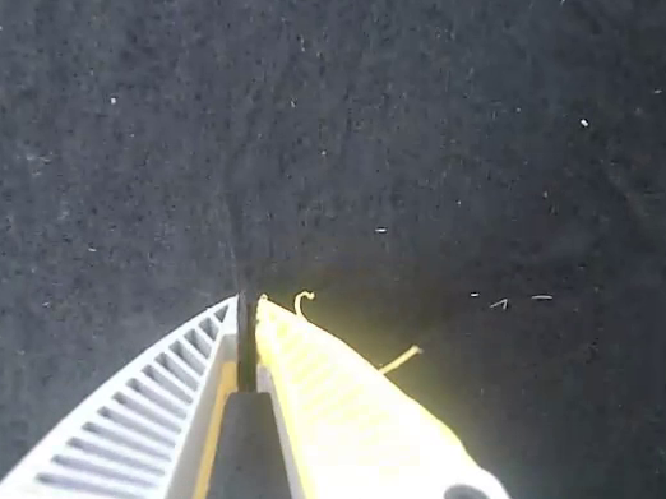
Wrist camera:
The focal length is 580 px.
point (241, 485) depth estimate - 128mm
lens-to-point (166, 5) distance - 130mm
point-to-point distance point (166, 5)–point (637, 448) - 143mm
